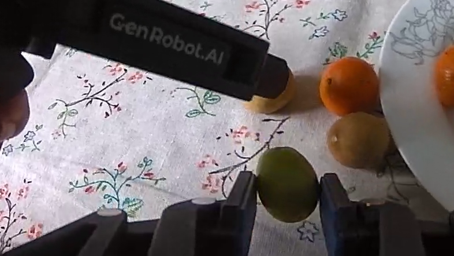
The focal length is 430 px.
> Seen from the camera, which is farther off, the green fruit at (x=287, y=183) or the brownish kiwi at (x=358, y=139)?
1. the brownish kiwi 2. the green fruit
1. the brownish kiwi
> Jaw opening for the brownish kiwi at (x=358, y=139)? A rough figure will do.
3 cm
